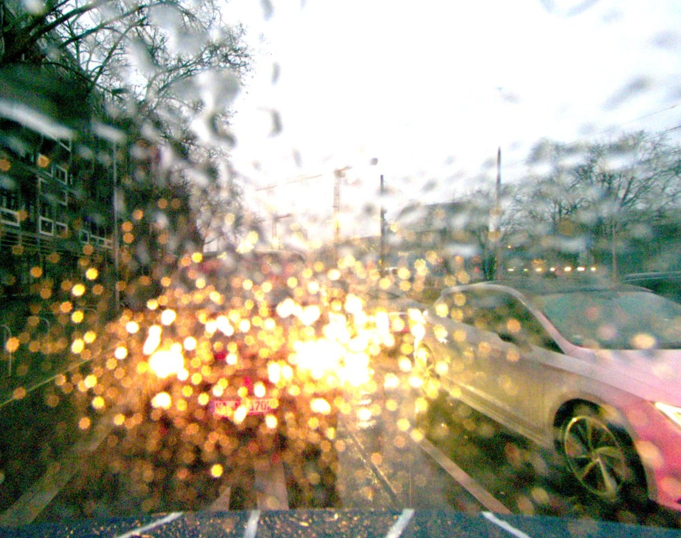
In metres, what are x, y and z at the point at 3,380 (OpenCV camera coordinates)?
(-5.79, 1.90, 6.74)

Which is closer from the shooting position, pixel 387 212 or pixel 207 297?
pixel 207 297

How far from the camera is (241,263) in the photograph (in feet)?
17.5

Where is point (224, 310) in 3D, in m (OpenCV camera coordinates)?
(-1.46, 0.52, 5.35)

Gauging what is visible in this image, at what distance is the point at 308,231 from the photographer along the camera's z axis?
68421 millimetres

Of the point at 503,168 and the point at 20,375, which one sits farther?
the point at 503,168

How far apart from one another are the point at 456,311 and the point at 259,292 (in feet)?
7.48

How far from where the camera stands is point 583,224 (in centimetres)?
5971

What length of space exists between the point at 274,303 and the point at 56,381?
4.61m

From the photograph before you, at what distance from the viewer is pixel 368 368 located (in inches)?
389

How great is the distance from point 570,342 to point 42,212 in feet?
111

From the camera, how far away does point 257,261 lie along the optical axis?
5284 mm

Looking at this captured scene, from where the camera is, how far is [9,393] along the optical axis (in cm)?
604

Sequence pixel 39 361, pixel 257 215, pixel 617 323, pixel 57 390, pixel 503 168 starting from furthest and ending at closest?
pixel 257 215 → pixel 503 168 → pixel 39 361 → pixel 57 390 → pixel 617 323

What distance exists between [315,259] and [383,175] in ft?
89.9

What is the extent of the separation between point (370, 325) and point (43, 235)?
2541 cm

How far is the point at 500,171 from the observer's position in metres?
19.1

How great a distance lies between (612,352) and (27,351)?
1096 centimetres

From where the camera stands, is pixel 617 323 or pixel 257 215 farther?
pixel 257 215

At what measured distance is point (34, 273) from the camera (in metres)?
27.2

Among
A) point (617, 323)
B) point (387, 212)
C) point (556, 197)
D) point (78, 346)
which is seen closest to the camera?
point (617, 323)

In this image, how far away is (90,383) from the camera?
6883mm

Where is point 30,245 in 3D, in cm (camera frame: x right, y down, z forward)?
(-1855, -143, 2395)
